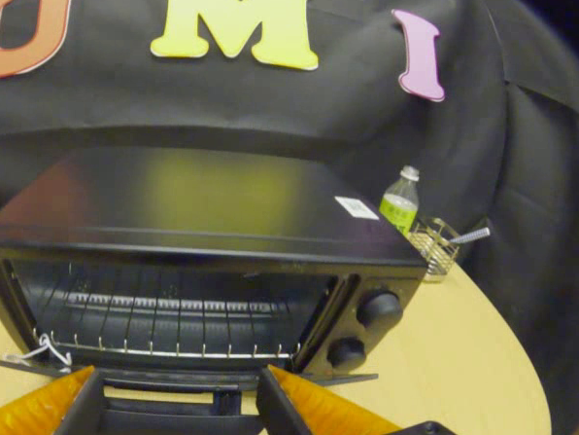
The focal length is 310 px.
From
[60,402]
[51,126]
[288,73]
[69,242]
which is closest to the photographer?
[60,402]

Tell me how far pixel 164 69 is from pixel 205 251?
532 mm

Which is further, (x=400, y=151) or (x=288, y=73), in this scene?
(x=400, y=151)

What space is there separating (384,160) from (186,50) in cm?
52.3

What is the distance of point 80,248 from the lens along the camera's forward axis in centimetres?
14.4

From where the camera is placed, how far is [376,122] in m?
0.70

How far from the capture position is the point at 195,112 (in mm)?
569

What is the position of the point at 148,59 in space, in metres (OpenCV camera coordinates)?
(-0.239, -0.369, 0.499)

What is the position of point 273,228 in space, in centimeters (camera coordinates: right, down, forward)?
(-1.0, 0.8, 20.6)

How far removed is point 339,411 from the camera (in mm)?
97

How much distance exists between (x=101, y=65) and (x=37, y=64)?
0.14m

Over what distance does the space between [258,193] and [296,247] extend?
0.09m

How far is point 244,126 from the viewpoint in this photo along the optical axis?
61.0 centimetres

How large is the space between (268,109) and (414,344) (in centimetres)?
54.6

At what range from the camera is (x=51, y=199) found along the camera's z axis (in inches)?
7.17

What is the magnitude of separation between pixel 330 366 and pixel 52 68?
2.382 ft

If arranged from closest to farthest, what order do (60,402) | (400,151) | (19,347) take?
(60,402), (19,347), (400,151)

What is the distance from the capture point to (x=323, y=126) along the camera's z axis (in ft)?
2.18

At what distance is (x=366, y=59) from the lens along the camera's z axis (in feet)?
2.08

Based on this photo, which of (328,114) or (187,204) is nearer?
(187,204)

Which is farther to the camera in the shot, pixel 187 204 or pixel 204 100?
pixel 204 100

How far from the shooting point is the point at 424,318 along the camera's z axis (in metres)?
0.45

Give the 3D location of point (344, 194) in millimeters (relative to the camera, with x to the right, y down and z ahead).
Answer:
(54, -26, 300)
